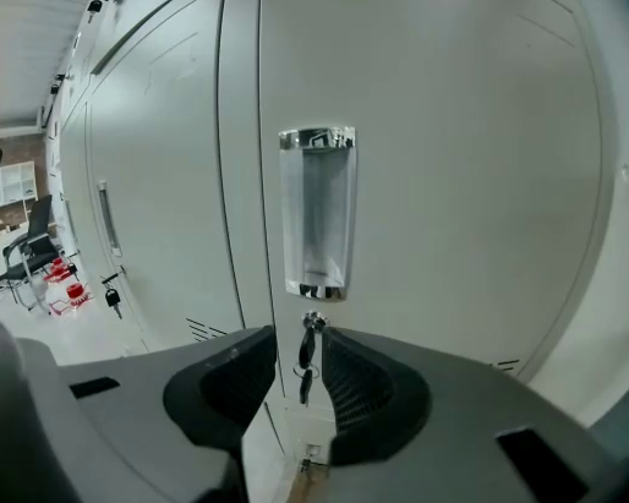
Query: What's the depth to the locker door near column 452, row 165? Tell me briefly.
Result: About 3.6 in.
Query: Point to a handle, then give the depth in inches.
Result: column 318, row 212, 4.5 in
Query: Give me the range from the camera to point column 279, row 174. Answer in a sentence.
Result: That's 4.3 in.
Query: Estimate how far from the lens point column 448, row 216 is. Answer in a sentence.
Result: Its depth is about 4.1 in.
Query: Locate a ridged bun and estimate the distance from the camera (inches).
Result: I'd need a view that shows the ridged bun, and this one doesn't.
